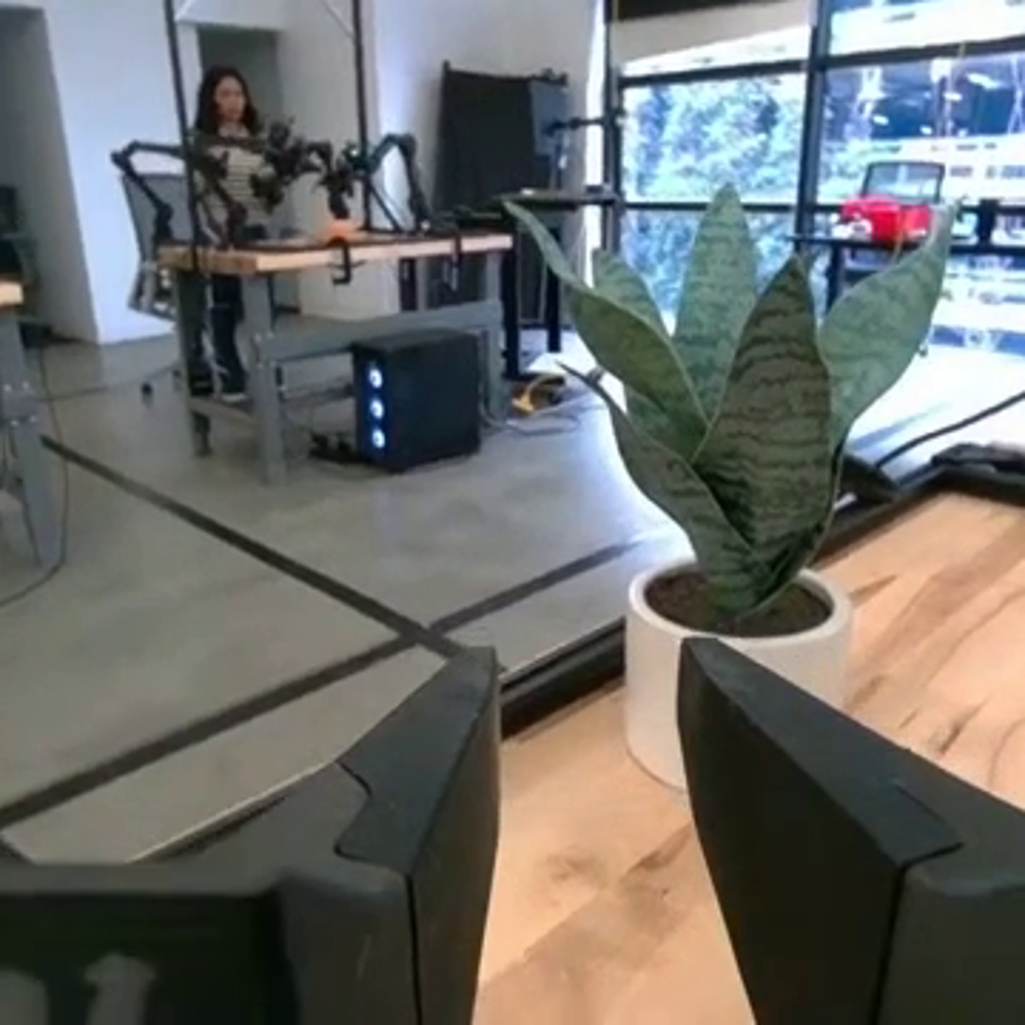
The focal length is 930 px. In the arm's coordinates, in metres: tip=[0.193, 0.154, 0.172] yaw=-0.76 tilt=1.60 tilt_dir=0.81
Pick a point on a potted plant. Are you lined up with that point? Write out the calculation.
Potted plant: pixel (753, 385)
Where the gripper would land if lowered vertically: below the image
Gap right in the image ≈ 0.075 m
Gap up in the image ≈ 0.214 m
Image right, in the arm's axes = (cos(yaw), sin(yaw)) = (cos(-0.76), sin(-0.76)) = (0.725, -0.689)
Image up, in the arm's axes = (-sin(yaw), cos(yaw)) = (0.689, 0.725)
Move = gap right × image right + gap up × image up = 0.075 × (0.725, -0.689) + 0.214 × (0.689, 0.725) = (0.202, 0.103) m
Goal = tip + move = (0.193, 0.154) + (0.202, 0.103) = (0.395, 0.257) m
Length of the move = √(0.202² + 0.103²) = 0.227 m
Lined up (within 0.02 m)? 0.227 ≥ 0.02, so no
